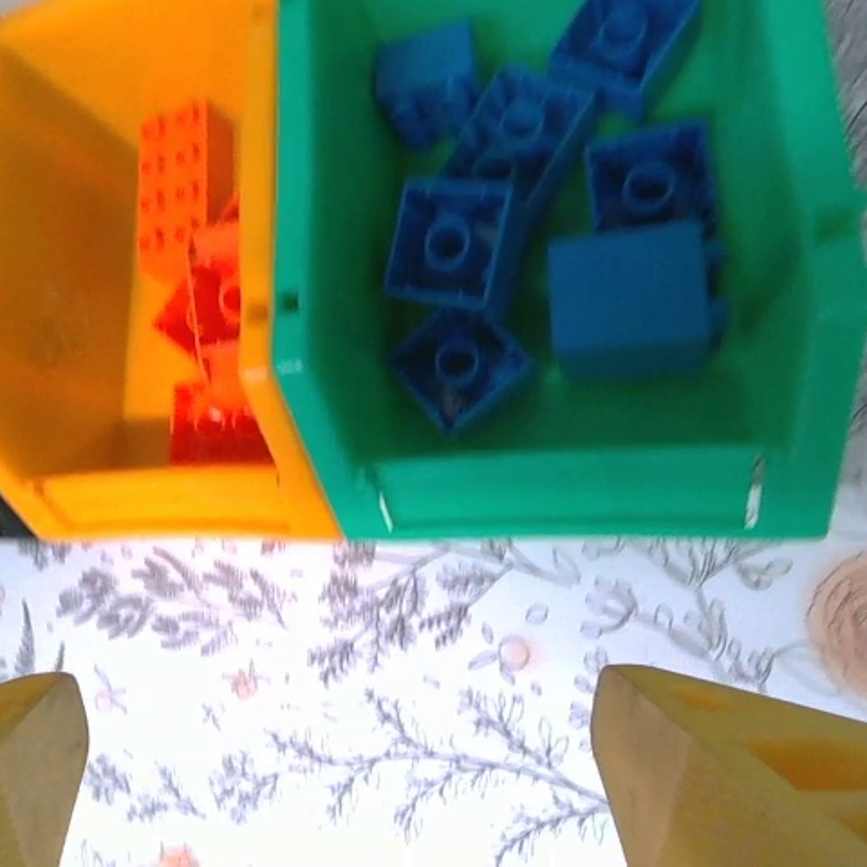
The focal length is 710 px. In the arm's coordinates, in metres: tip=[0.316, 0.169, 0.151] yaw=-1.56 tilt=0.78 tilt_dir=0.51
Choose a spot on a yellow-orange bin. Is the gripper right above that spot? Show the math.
Yellow-orange bin: at (56, 271)
Spot straight below the gripper: (527, 639)
Error right in the image ≈ -0.150 m
Error up in the image ≈ 0.132 m
Image right, in the arm's axes = (cos(yaw), sin(yaw)) = (cos(-1.56), sin(-1.56)) = (0.011, -1.000)
Image up, in the arm's axes = (-sin(yaw), cos(yaw)) = (1.000, 0.011)
Move = error right · image right + error up · image up = -0.150 · (0.011, -1.000) + 0.132 · (1.000, 0.011) = (0.130, 0.151) m
Goal = tip + move = (0.316, 0.169) + (0.130, 0.151) = (0.446, 0.320) m
Distance to move = √(0.130² + 0.151²) = 0.199 m
Lined up (within 0.02 m)? 0.199 ≥ 0.02, so no
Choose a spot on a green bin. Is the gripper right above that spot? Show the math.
Green bin: at (560, 490)
Spot straight below the gripper: (527, 639)
Error right in the image ≈ 0.019 m
Error up in the image ≈ 0.039 m
Image right, in the arm's axes = (cos(yaw), sin(yaw)) = (cos(-1.56), sin(-1.56)) = (0.011, -1.000)
Image up, in the arm's axes = (-sin(yaw), cos(yaw)) = (1.000, 0.011)
Move = error right · image right + error up · image up = 0.019 · (0.011, -1.000) + 0.039 · (1.000, 0.011) = (0.039, -0.019) m
Goal = tip + move = (0.316, 0.169) + (0.039, -0.019) = (0.355, 0.150) m
Distance to move = √(0.039² + (-0.019)²) = 0.043 m
Lined up (within 0.02 m)? 0.043 ≥ 0.02, so no
